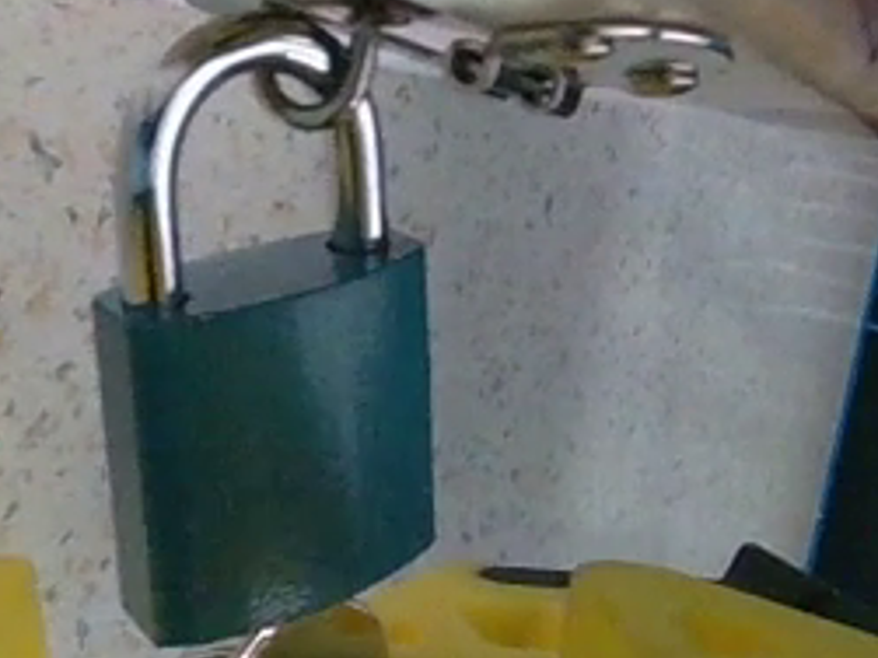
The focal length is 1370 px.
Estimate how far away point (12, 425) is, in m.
0.156
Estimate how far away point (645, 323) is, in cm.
34.5
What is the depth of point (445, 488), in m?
0.259
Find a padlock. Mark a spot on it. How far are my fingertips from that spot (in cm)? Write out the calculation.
Where the fingertips would meet: pixel (301, 631), depth ≈ 9.3 cm
Padlock: pixel (264, 376), depth ≈ 9.4 cm
Forward = object depth - fingertip depth = 9.4 - 9.3 = 0.1 cm
Right of the fingertips ≈ -0.3 cm
Down from the fingertips ≈ -1.7 cm
Distance = √(forward² + right² + down²) = √(0.1² + (-0.3)² + (-1.7)²) = 1.7 cm
